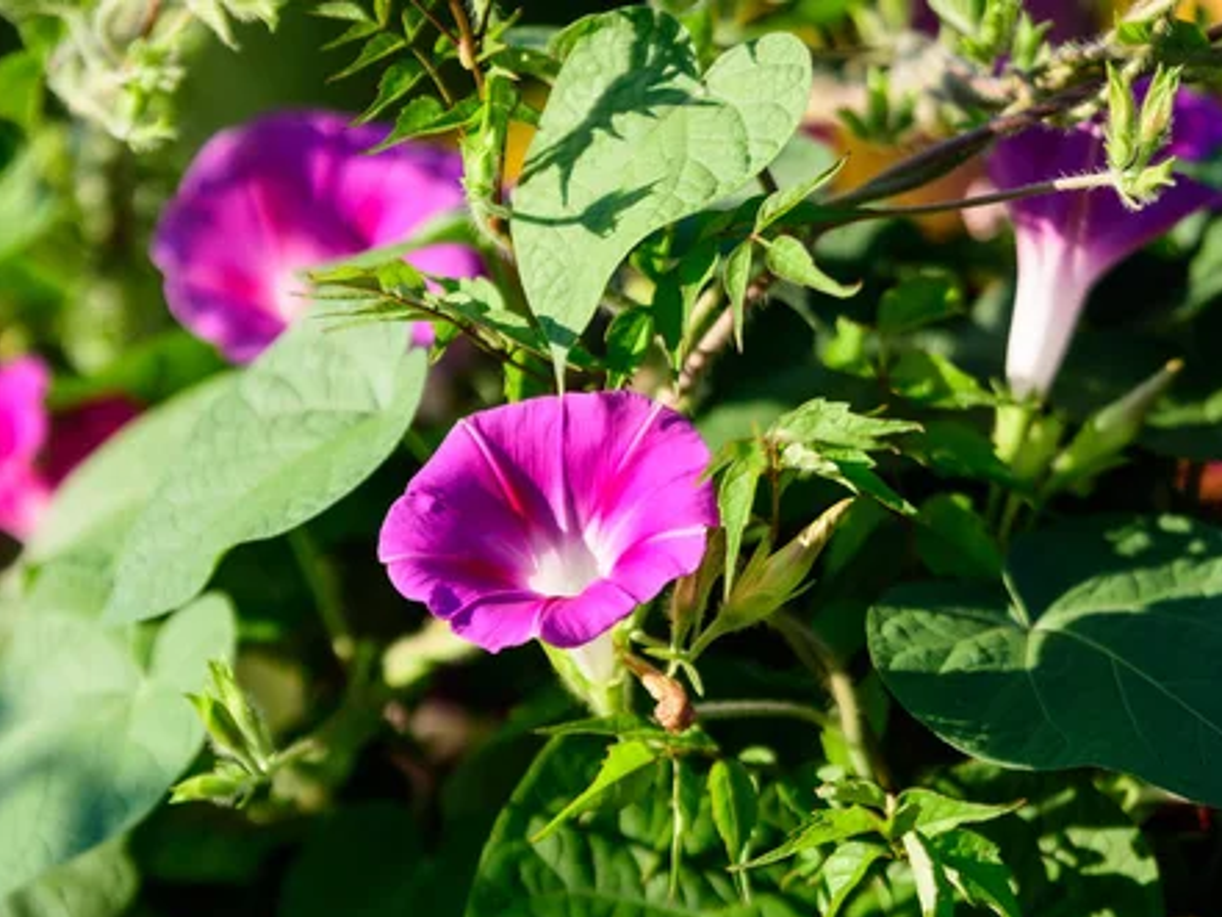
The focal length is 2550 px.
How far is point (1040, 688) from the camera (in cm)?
43.1
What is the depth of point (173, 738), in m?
0.480
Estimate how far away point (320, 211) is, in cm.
58.5
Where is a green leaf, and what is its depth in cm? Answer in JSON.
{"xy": [1118, 660], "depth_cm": 43.8}
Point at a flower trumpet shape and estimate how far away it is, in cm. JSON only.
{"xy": [552, 519], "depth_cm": 44.1}
